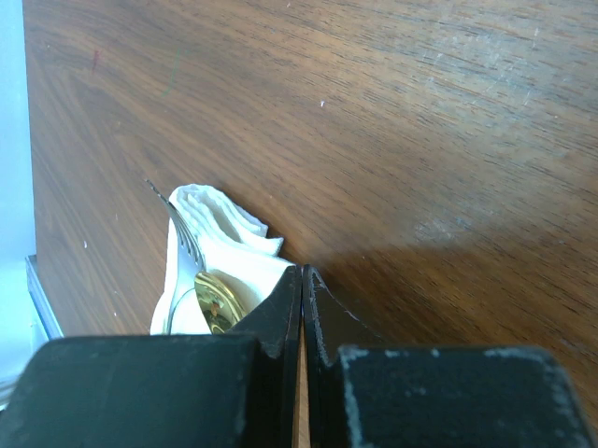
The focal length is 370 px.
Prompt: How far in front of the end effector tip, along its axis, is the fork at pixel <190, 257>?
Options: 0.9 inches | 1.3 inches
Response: 0.9 inches

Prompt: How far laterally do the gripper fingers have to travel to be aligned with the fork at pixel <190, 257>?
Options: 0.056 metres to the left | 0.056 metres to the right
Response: 0.056 metres to the left

